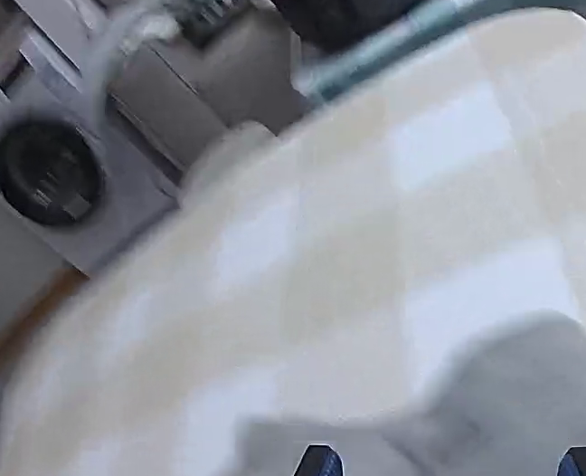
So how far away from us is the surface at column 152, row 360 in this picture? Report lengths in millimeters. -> 390 mm
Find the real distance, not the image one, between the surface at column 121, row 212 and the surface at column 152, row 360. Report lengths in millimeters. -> 1868 mm
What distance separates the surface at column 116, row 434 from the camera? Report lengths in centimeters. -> 36 cm
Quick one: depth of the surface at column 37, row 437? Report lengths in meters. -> 0.47 m
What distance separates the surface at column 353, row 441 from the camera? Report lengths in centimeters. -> 22 cm
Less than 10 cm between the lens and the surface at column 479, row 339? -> no
